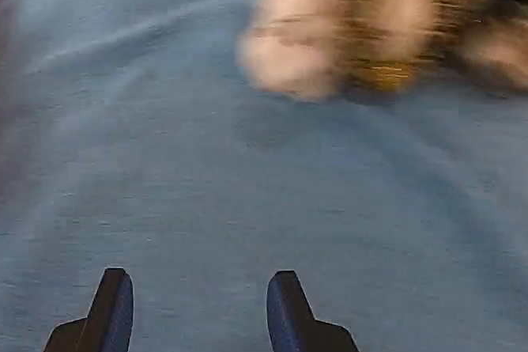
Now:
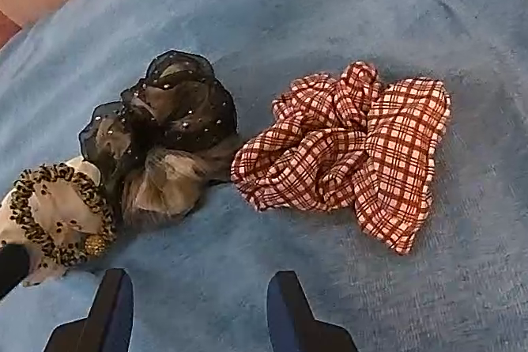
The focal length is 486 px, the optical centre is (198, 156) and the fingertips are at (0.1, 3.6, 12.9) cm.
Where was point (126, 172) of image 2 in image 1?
[483, 11]
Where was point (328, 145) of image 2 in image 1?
out of view
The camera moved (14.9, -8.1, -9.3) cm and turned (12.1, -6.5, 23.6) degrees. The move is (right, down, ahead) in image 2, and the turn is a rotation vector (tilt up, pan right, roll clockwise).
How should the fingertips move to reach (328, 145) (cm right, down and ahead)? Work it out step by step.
Match in image 1: out of view, so can't triangulate
Estimated depth ≈ 18.9 cm
Right of the camera ≈ 5.2 cm
Down from the camera ≈ -0.5 cm
From the fingertips = (right, down, depth) - fingertips = (5.2, -0.5, 18.9) - (0.1, 3.6, 12.9) = (5.1, -4.1, 6.0) cm
Between the fingers? no
